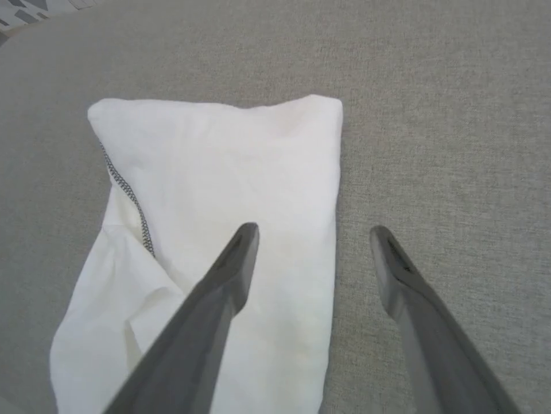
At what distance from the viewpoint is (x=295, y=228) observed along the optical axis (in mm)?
141

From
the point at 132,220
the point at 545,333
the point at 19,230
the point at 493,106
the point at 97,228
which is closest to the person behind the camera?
the point at 545,333

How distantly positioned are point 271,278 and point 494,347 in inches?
4.31

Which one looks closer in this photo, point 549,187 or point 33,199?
point 549,187

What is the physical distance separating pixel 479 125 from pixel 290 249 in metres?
0.128

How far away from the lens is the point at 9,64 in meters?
0.409

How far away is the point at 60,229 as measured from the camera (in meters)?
0.247

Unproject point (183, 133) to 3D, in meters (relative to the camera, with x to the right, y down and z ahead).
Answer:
(-0.052, -0.042, 0.167)

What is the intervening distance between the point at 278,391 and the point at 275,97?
0.603 feet

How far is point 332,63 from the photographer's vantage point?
0.198m

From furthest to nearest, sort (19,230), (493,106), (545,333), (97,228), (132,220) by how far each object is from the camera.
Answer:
(19,230)
(97,228)
(132,220)
(493,106)
(545,333)

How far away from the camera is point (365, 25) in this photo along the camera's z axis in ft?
0.661

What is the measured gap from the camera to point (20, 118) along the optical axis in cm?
33.1

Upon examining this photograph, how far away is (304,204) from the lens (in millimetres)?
140

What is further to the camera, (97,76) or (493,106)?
(97,76)

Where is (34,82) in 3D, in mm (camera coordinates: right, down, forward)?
(-288, -148, 351)

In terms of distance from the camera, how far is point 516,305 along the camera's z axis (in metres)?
0.120

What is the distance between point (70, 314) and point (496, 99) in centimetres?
29.0

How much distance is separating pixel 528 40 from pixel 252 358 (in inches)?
9.80

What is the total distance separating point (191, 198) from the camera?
0.543 ft

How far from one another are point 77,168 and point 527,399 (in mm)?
343

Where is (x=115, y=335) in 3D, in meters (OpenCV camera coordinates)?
(-0.093, 0.075, 0.171)

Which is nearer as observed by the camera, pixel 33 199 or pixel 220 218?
pixel 220 218
